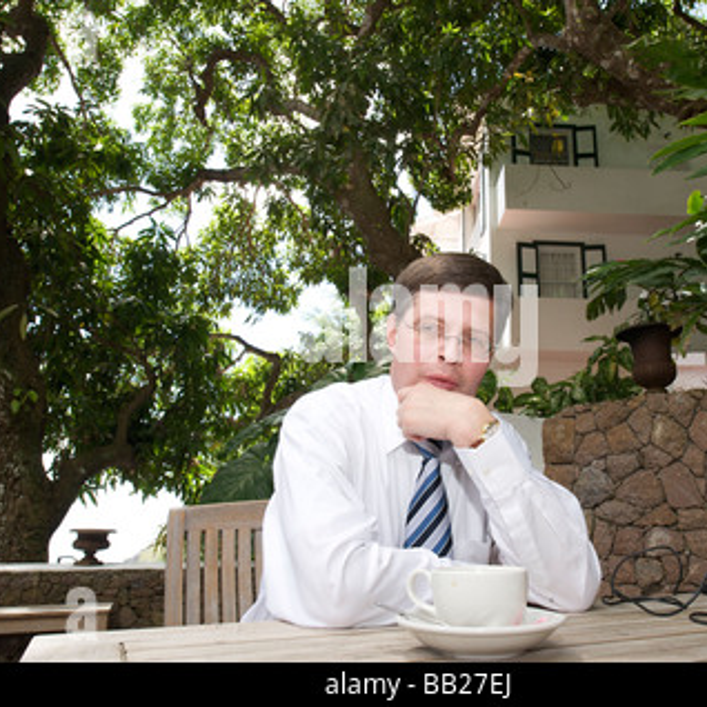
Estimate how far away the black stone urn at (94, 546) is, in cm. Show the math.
Opposite edges: (70, 531), (116, 531)
Real size ≈ 31.5 cm
Apparent size = 116 - 70 = 46 px
Focal length ≈ 760 px
Distance from the camera = focal length * real size / apparent size = 760 * 31.5 / 46 = 520.4 cm
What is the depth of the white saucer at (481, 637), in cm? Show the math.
Opposite edges: (403, 628), (566, 617)
Real size ≈ 16.9 cm
Apparent size = sqrt((566 - 403)^2 + (628 - 617)^2) = 163 px
Distance from the camera = focal length * real size / apparent size = 760 * 16.9 / 163 = 78.8 cm
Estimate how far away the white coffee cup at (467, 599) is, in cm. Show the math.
Opposite edges: (407, 593), (527, 593)
Real size ≈ 12.8 cm
Apparent size = 527 - 407 = 120 px
Distance from the camera = focal length * real size / apparent size = 760 * 12.8 / 120 = 81.1 cm
